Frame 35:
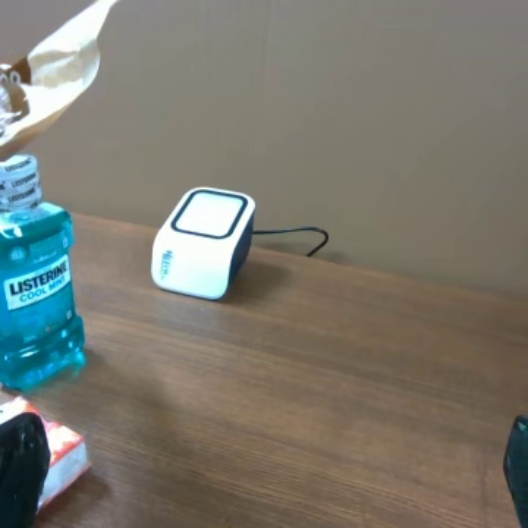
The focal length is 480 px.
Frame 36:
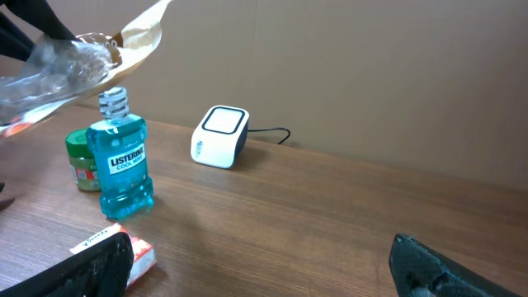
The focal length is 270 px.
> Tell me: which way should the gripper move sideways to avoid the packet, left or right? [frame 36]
right
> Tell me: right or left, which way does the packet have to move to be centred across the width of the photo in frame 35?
right
